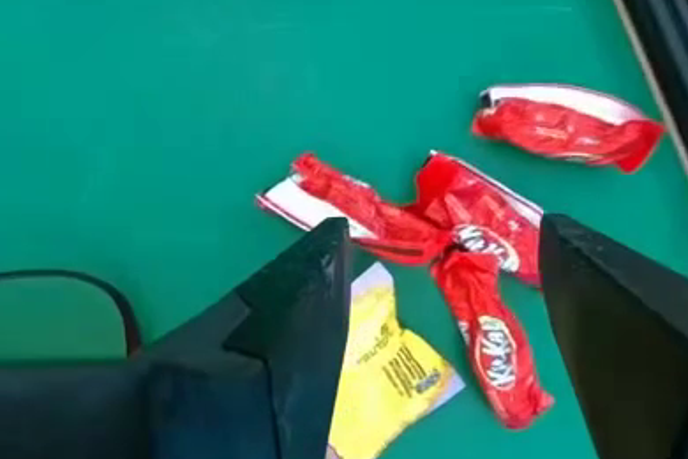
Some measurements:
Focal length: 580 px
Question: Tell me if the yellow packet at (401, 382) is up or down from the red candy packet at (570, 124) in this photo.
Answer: down

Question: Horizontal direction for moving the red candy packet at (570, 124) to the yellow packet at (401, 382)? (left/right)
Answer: left

